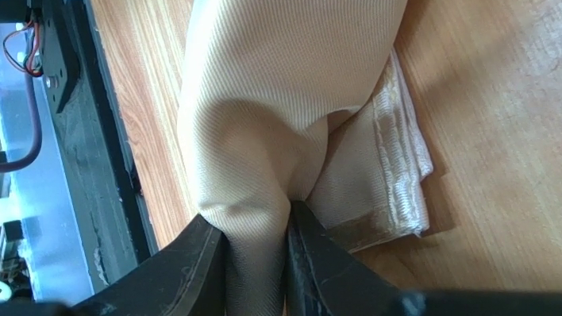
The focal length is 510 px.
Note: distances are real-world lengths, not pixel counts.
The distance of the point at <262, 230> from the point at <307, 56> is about 41 millimeters.
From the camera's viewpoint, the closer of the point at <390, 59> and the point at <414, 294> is the point at <414, 294>.
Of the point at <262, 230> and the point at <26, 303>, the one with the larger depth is the point at <262, 230>.
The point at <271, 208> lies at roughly 118 millimeters from the camera.
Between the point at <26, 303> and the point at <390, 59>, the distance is 97 millimeters.
